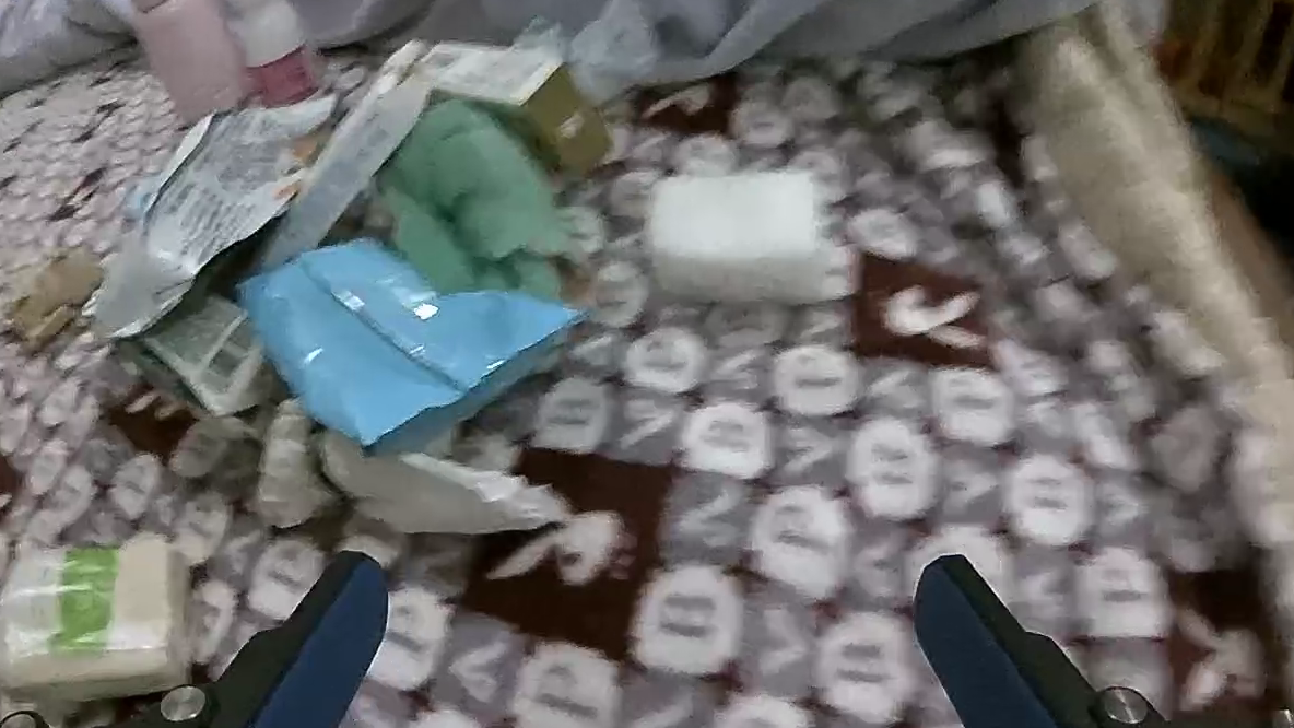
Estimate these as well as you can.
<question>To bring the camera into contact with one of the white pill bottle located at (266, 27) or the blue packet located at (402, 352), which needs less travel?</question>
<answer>the blue packet</answer>
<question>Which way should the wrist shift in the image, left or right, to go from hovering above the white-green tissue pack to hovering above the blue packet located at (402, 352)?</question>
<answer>right</answer>
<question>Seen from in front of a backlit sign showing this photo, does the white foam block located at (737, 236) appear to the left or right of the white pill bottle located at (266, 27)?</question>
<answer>right</answer>
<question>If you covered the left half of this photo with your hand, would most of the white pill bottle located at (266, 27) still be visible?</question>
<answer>no</answer>
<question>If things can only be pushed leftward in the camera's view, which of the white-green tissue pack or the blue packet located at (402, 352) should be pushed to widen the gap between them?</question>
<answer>the white-green tissue pack</answer>
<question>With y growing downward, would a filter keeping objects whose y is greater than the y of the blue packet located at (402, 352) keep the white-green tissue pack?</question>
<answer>yes</answer>
